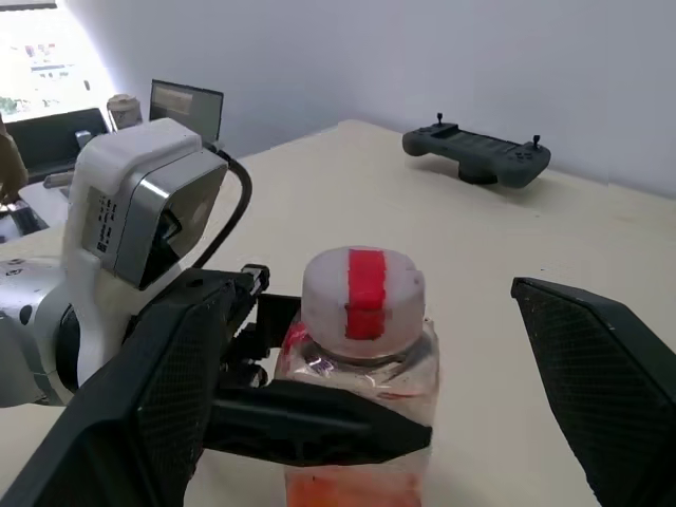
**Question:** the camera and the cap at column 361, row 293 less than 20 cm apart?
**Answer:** yes

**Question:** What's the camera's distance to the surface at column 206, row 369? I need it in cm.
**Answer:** 8.1

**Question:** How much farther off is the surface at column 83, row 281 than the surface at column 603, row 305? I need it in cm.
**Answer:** 7.0

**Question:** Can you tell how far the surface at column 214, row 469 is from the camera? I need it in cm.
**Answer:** 24.6

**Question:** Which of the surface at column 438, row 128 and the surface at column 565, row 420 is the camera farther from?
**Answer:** surface at column 438, row 128

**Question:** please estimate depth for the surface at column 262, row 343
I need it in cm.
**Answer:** 19.9

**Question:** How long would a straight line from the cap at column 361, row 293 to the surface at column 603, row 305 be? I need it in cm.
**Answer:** 5.8

